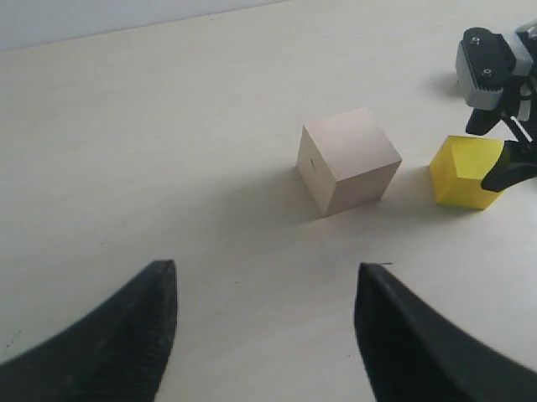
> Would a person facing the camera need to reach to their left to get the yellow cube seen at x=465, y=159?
yes
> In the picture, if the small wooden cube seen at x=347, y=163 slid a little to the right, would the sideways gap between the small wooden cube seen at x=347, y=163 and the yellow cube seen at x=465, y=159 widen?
no
